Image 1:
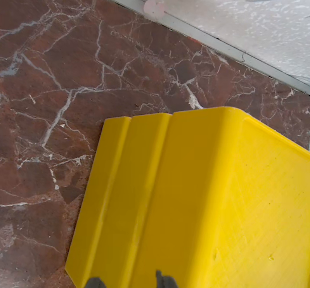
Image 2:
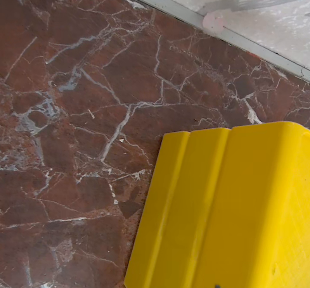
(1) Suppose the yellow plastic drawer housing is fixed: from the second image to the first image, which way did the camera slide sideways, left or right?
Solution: Right.
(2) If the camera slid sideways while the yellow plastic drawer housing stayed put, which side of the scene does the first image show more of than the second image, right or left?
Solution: Right.
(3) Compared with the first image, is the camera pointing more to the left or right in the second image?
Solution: Left.
